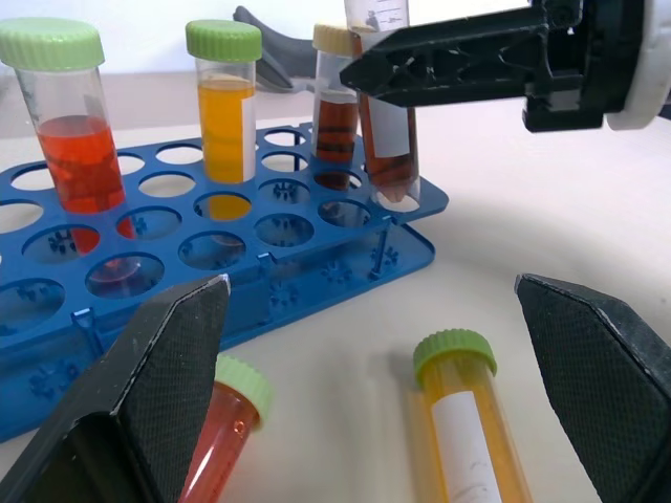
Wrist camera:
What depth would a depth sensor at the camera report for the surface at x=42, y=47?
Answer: 0.151m, roughly.
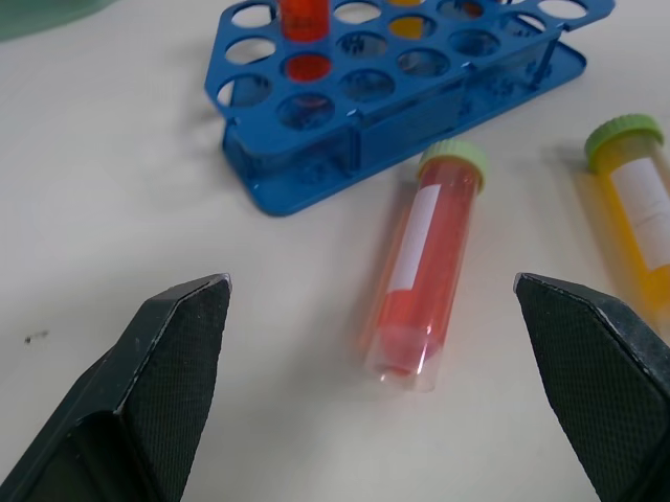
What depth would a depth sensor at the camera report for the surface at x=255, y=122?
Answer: 0.197m, roughly.
